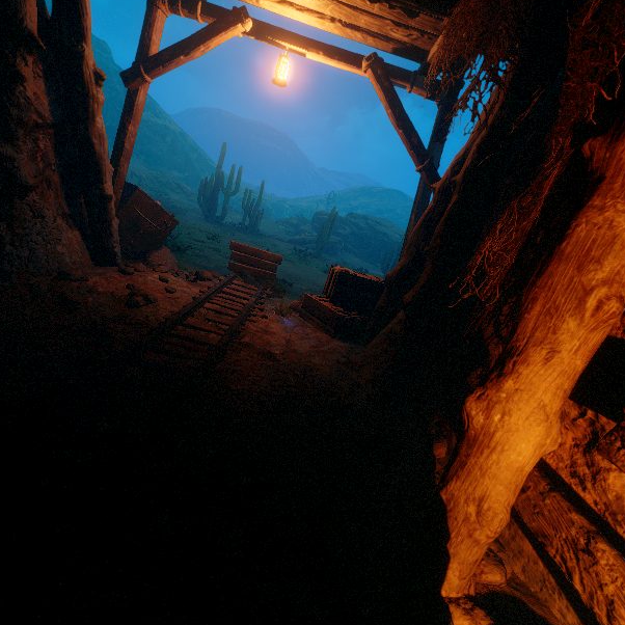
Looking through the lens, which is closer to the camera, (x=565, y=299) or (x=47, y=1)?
(x=565, y=299)

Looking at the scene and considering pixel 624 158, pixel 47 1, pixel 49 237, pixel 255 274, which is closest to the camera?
pixel 624 158

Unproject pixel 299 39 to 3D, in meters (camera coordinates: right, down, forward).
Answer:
(-0.21, -4.24, 5.22)

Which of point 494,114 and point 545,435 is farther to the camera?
point 494,114

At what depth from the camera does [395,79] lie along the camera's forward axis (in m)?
5.32

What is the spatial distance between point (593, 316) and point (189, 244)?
41.4ft

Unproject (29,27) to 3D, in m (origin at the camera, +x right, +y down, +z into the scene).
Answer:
(-2.59, -2.61, 3.03)

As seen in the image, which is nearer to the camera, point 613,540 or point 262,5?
point 613,540

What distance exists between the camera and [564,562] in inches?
58.1

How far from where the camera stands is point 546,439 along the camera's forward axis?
65.5 inches

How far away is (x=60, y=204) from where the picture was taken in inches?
173

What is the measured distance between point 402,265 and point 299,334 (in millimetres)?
1910

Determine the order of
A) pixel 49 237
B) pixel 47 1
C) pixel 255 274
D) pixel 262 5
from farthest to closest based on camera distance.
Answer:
1. pixel 47 1
2. pixel 255 274
3. pixel 262 5
4. pixel 49 237

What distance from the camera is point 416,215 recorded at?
576 centimetres

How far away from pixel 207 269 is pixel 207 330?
233 inches

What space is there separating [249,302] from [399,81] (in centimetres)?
429

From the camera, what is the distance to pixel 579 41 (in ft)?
5.04

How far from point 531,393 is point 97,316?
428 centimetres

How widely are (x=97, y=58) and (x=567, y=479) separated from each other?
7109 centimetres

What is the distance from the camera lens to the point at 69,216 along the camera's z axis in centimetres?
460

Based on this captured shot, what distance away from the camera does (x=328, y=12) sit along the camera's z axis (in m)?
4.71

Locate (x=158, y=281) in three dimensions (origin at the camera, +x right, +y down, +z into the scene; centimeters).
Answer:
(-260, -51, 554)

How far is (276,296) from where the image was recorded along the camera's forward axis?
8.01 metres
